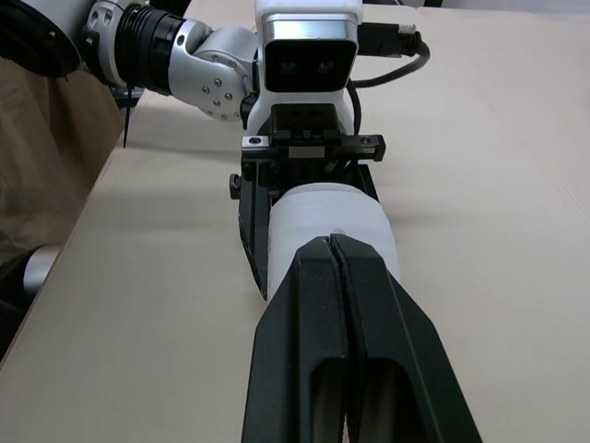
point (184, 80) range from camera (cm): 24.8
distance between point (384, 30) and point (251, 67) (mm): 94
